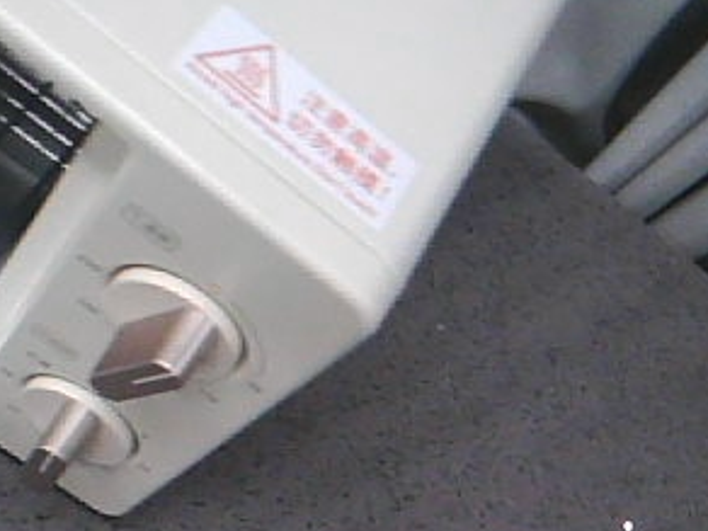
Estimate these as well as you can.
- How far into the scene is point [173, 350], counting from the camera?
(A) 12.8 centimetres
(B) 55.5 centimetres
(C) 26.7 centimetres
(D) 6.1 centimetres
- C
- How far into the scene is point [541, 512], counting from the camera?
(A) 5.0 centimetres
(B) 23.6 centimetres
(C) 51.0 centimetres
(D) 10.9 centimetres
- C
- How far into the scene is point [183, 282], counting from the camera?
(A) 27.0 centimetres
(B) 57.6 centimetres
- A
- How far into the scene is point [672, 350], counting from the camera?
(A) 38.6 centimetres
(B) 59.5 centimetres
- B
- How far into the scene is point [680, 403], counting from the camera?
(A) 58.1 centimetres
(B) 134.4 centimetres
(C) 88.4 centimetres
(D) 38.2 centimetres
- A
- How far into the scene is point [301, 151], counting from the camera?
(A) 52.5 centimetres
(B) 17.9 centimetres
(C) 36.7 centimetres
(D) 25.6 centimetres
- D
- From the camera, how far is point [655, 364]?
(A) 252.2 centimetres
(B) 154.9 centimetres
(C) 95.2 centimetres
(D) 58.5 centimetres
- D
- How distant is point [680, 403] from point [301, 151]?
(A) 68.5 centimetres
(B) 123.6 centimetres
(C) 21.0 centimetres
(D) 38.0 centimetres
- D
